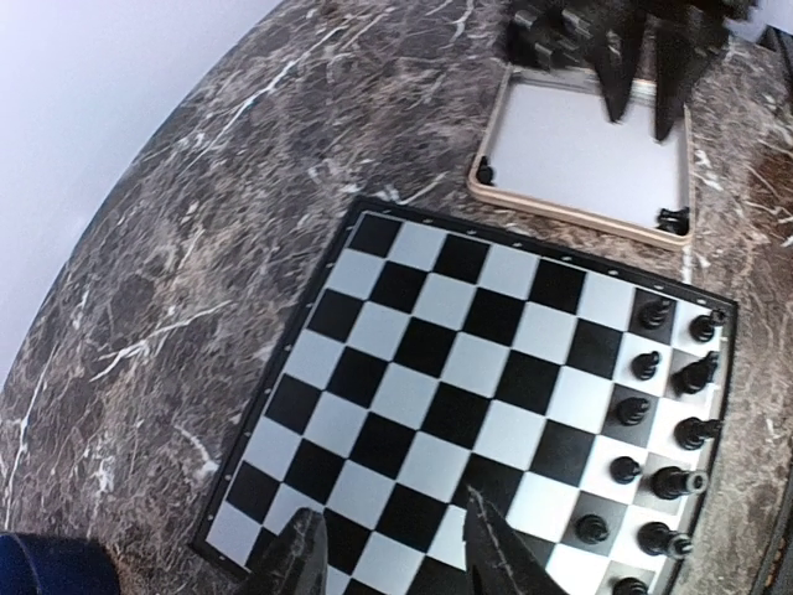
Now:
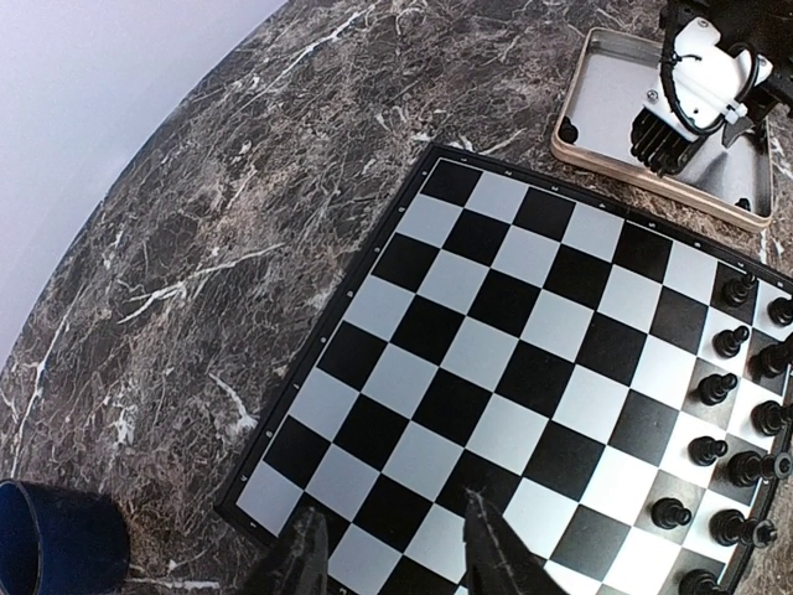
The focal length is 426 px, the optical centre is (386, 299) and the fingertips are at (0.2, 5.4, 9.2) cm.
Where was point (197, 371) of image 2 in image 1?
[164, 422]
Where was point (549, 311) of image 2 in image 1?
[466, 352]
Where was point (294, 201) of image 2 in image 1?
[238, 259]
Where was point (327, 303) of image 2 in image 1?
[271, 355]
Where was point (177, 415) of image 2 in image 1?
[150, 464]
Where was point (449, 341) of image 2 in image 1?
[376, 386]
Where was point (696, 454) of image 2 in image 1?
[616, 473]
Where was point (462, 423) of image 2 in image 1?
[392, 459]
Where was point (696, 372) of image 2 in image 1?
[614, 396]
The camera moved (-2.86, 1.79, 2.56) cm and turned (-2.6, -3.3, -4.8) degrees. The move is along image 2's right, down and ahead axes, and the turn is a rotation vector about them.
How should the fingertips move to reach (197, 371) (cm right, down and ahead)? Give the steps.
In image 1: (164, 422)
Lens distortion: too large to triangulate
Depth by eye ≈ 28.0 cm
Right of the camera ≈ -13.4 cm
Down from the camera ≈ 5.1 cm
Offset = (right, down, depth) - fingertips = (-13.4, 5.1, 28.0) - (0.2, 5.4, 9.2) = (-13.6, -0.3, 18.8) cm
Would closing now pinch that exact spot? no
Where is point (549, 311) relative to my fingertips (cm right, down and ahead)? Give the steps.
In image 1: (466, 352)
Lens distortion: too large to triangulate
Depth by eye ≈ 21.7 cm
Right of the camera ≈ 8.7 cm
Down from the camera ≈ 0.6 cm
Offset = (right, down, depth) - fingertips = (8.7, 0.6, 21.7) - (0.2, 5.4, 9.2) = (8.5, -4.8, 12.5) cm
Would closing now pinch that exact spot? no
